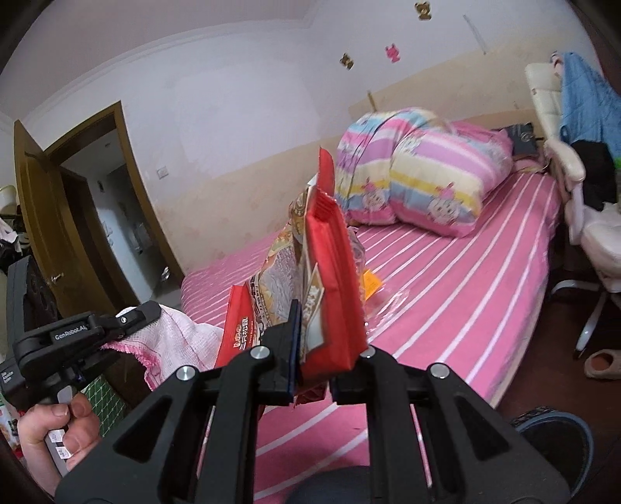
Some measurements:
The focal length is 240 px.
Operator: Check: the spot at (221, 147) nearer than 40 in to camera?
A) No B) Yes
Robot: A
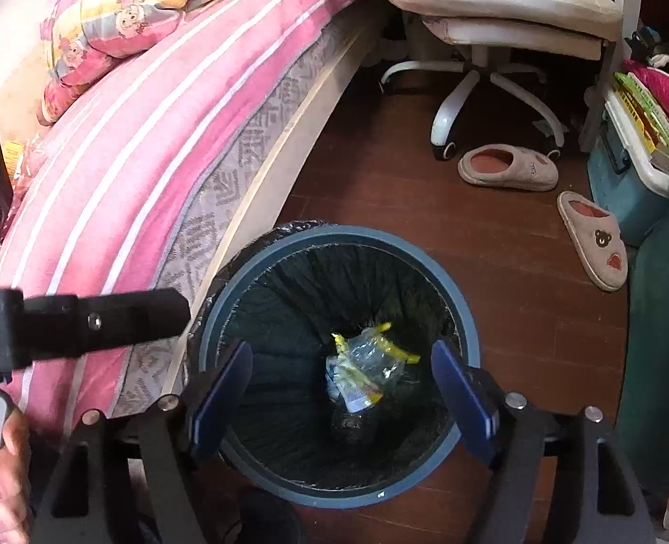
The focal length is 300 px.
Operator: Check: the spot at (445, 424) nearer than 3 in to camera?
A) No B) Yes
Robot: A
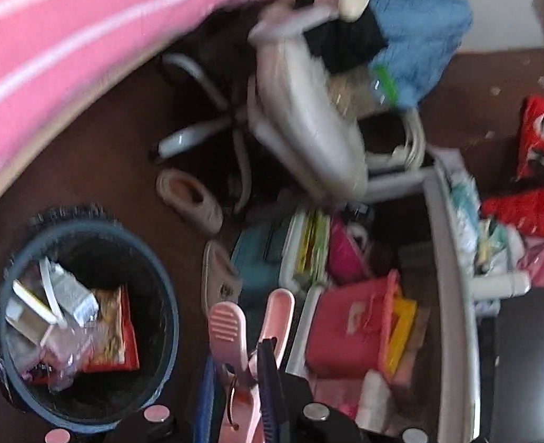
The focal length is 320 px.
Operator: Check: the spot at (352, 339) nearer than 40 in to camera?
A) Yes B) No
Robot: A
